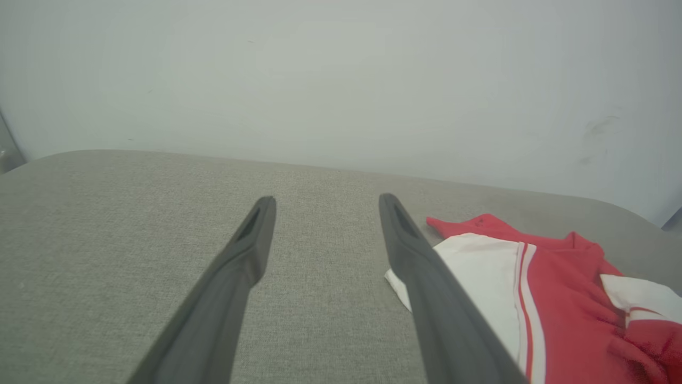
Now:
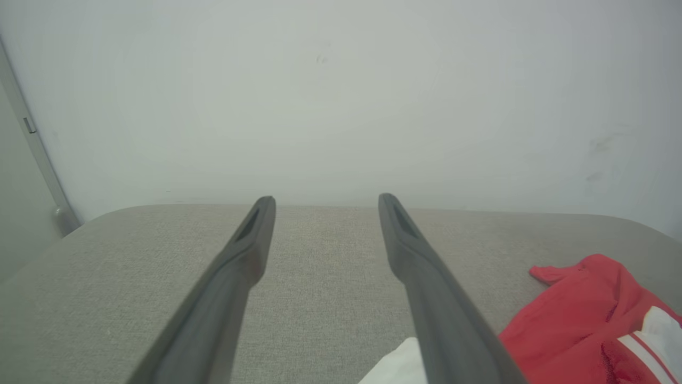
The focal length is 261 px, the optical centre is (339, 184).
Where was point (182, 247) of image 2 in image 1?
[130, 194]
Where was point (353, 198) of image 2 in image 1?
[337, 161]
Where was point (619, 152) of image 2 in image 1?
[613, 137]
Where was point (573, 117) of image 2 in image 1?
[575, 94]
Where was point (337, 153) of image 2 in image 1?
[323, 109]
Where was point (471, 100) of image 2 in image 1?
[474, 63]
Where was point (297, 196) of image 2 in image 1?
[276, 154]
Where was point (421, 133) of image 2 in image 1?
[416, 95]
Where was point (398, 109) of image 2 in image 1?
[394, 64]
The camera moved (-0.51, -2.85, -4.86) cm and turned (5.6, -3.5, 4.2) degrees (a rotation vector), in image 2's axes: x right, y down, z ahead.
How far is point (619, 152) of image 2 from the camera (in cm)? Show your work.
Same point in image 1: (613, 137)
Lens distortion: too large to triangulate
Estimated depth ≈ 65.0 cm
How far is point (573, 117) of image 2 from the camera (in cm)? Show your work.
Same point in image 1: (575, 94)
Lens distortion: too large to triangulate
Estimated depth ≈ 60.7 cm
